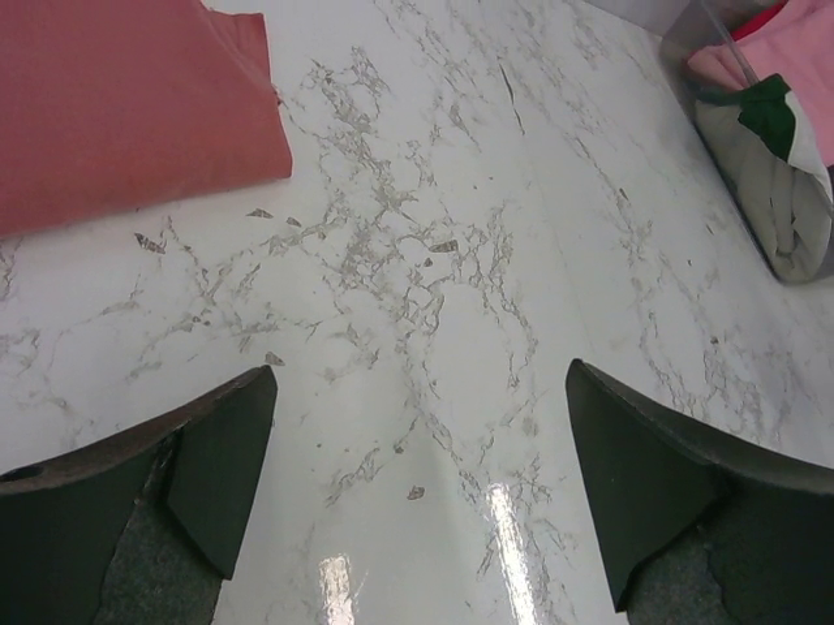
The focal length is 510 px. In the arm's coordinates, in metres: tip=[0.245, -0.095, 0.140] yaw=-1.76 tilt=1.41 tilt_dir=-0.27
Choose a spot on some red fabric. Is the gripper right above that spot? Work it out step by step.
Red fabric: pixel (140, 103)
Spot straight below the gripper: (302, 471)
Offset right in the image ≈ -0.114 m
Offset up in the image ≈ 0.161 m
Image right, in the arm's axes = (cos(yaw), sin(yaw)) = (cos(-1.76), sin(-1.76)) = (-0.188, -0.982)
Image up, in the arm's axes = (-sin(yaw), cos(yaw)) = (0.982, -0.188)
Move = offset right · image right + offset up · image up = -0.114 · (-0.188, -0.982) + 0.161 · (0.982, -0.188) = (0.180, 0.082) m
Target = tip + move = (0.245, -0.095) + (0.180, 0.082) = (0.425, -0.013) m
Length of the move = √(0.180² + 0.082²) = 0.198 m
Lined up (within 0.02 m)? 0.198 ≥ 0.02, so no
